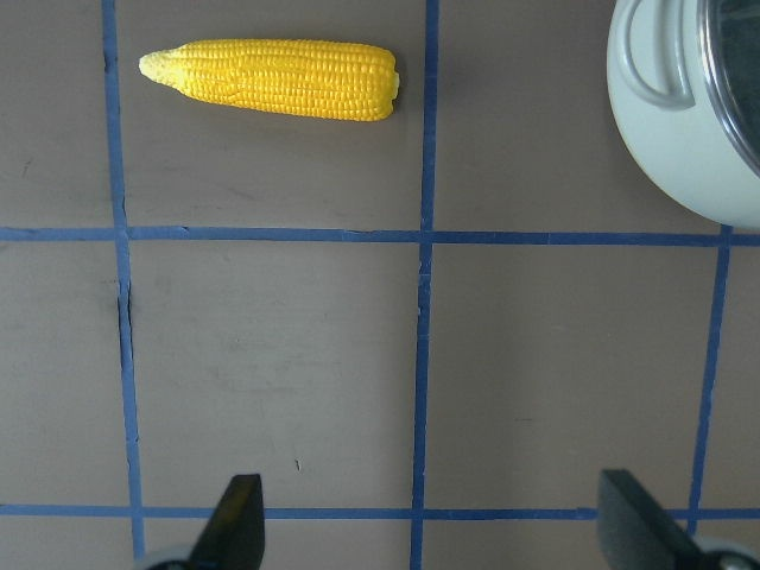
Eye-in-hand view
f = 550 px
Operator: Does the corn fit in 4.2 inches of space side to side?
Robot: yes
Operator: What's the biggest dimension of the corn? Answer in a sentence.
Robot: The physical length of the corn comes to roughly 7.3 inches.
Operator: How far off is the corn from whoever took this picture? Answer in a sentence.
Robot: Looking through the camera, the corn is about 14.7 inches away.
